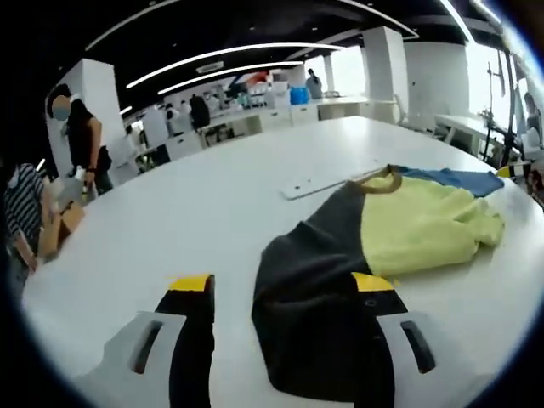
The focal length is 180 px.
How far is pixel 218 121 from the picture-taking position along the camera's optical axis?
202.8 centimetres

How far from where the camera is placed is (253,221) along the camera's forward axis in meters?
0.294

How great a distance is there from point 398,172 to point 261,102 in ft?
16.578

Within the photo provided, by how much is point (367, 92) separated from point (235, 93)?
392.5cm

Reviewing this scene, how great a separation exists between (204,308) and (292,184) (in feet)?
1.061

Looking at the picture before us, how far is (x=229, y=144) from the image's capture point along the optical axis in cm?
78.4

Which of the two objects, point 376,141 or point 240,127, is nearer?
point 376,141

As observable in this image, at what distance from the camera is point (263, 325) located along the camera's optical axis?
0.464ft

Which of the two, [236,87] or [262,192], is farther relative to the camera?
[236,87]

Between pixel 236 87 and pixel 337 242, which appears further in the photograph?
pixel 236 87

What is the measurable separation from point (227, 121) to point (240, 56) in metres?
3.871

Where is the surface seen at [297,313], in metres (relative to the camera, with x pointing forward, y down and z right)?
(0.140, 0.102, 0.016)

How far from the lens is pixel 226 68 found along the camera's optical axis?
435.3 centimetres

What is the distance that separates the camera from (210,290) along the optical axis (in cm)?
8.7

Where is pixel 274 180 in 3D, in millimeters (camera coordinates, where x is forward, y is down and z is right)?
(401, -45, -11)

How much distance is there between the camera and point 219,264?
0.225 m

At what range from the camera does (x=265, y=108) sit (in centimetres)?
230.9

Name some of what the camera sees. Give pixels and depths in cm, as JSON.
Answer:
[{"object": "soft knit garment", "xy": [374, 255], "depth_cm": 17.6}, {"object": "flat white strip", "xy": [319, 185], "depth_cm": 35.1}]
